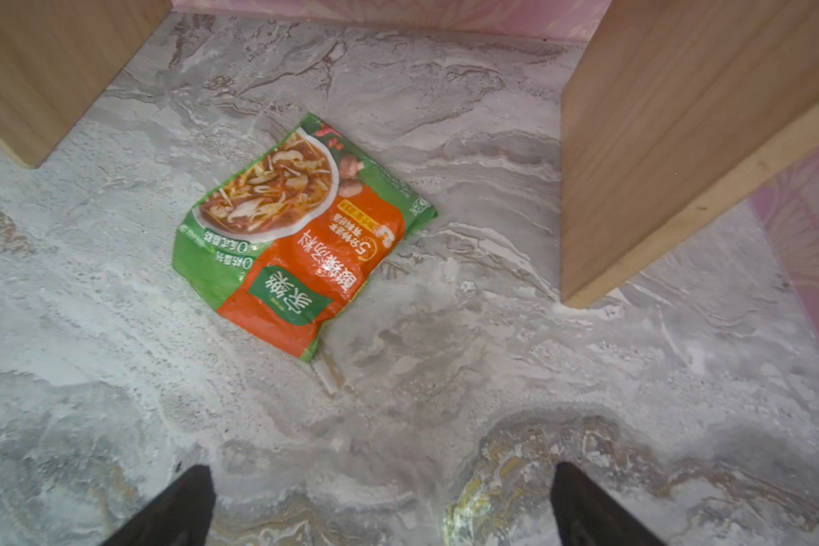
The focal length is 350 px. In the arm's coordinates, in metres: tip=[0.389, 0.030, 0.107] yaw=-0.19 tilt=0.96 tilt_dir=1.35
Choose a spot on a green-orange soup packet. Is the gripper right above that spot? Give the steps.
Green-orange soup packet: pixel (304, 235)
Going straight down, the gripper lands at: (366, 483)
Error right in the image ≈ -0.040 m
Error up in the image ≈ 0.127 m
Image right, in the arm's axes = (cos(yaw), sin(yaw)) = (cos(-0.19), sin(-0.19)) = (0.982, -0.189)
Image up, in the arm's axes = (-sin(yaw), cos(yaw)) = (0.189, 0.982)
Move = error right · image right + error up · image up = -0.040 · (0.982, -0.189) + 0.127 · (0.189, 0.982) = (-0.015, 0.132) m
New position = tip + move = (0.389, 0.030) + (-0.015, 0.132) = (0.374, 0.162) m
Length of the move = √((-0.015)² + 0.132²) = 0.133 m
Lined up (within 0.02 m)? 0.133 ≥ 0.02, so no
